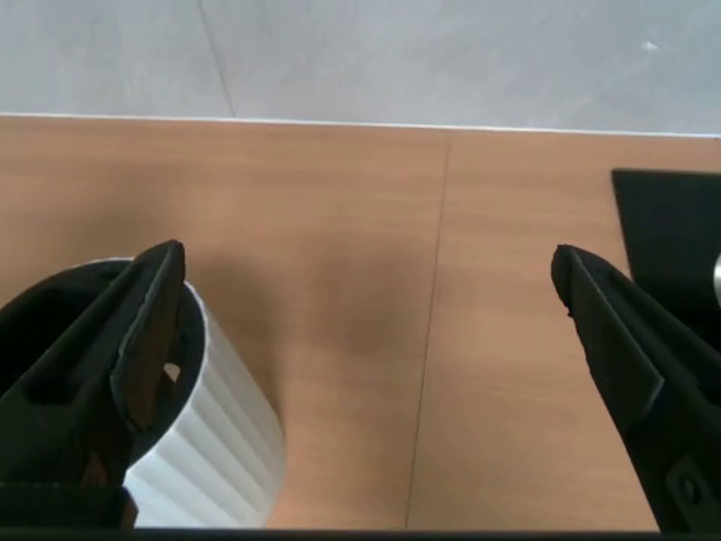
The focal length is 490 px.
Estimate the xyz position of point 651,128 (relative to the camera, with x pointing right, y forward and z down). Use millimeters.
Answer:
(353, 615, -173)

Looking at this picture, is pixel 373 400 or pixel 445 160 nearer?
pixel 373 400

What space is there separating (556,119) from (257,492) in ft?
1.78

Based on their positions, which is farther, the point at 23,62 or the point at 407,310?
the point at 23,62

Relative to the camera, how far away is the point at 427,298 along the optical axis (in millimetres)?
513

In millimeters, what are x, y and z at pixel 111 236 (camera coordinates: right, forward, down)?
(-322, 622, -43)

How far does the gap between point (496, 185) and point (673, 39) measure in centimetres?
22.9

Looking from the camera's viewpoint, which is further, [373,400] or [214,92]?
[214,92]

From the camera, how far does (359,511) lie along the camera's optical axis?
385 millimetres

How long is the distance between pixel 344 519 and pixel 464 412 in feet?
0.44

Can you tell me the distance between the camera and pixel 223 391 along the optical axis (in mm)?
283

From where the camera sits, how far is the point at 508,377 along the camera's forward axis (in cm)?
44.7

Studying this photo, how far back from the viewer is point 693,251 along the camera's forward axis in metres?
0.52

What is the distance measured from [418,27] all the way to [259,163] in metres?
0.27

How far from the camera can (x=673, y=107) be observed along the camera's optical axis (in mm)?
590

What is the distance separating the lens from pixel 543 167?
0.62 meters

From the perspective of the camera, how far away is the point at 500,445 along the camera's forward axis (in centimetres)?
40.9

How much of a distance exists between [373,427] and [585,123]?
46.0 centimetres

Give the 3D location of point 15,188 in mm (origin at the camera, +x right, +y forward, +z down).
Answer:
(-520, 714, -124)

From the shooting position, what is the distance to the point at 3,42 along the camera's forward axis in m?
0.67

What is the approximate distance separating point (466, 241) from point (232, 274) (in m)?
0.27
